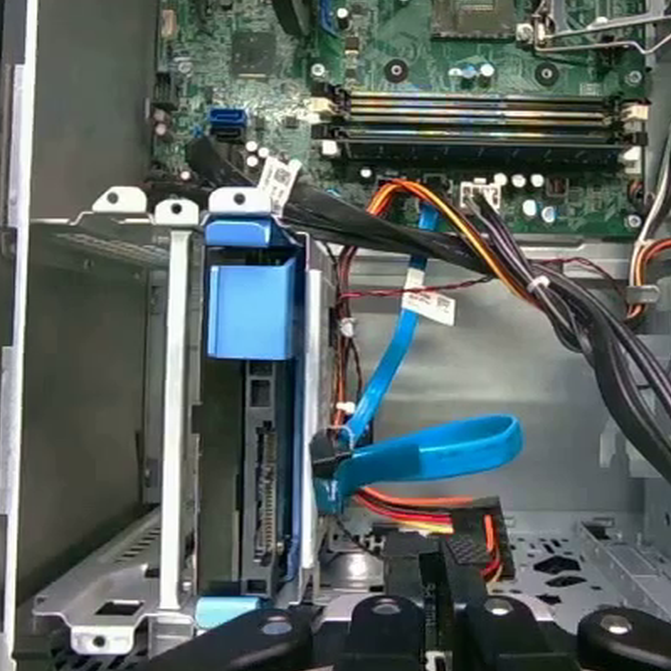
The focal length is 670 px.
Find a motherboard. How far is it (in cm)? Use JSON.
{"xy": [355, 39], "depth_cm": 33.1}
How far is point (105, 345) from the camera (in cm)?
28.5
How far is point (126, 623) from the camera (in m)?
0.185
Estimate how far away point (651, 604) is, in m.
0.234
